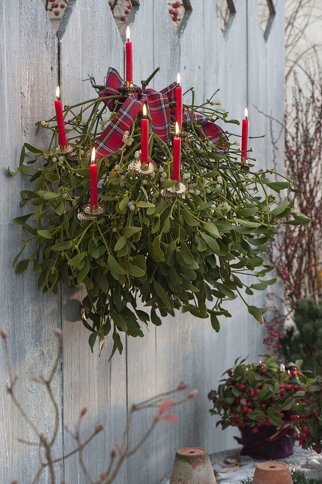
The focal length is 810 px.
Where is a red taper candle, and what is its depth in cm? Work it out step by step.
Position in the image: (60, 120)
Edges: (57, 86), (63, 148)
Span in pixels = √((63 − 57)² + (148 − 86)²) = 62 px
Physical span ≈ 11.2 cm
Distance = focal length × physical span / span in pixels = 810 × 11.2 / 62 = 146.3 cm
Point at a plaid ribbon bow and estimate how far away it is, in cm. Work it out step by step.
Position in the image: (154, 111)
Edges: (109, 109), (222, 130)
Span in pixels = √((222 − 109)² + (130 − 109)²) = 115 px
Physical span ≈ 21.0 cm
Distance = focal length × physical span / span in pixels = 810 × 21.0 / 115 = 147.9 cm
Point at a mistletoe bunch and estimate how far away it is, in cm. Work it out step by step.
Position in the image: (148, 223)
Edges: (22, 204), (305, 221)
Span in pixels = √((305 − 22)² + (221 − 204)²) = 284 px
Physical span ≈ 50.7 cm
Distance = focal length × physical span / span in pixels = 810 × 50.7 / 284 = 144.6 cm
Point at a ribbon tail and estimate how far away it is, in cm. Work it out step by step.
Position in the image: (118, 127)
Edges: (96, 159), (142, 98)
Span in pixels = √((142 − 96)² + (159 − 98)²) = 76 px
Physical span ≈ 13.3 cm
Distance = focal length × physical span / span in pixels = 810 × 13.3 / 76 = 141.8 cm
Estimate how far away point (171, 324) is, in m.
1.994
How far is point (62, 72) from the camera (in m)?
1.582
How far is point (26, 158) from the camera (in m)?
1.511
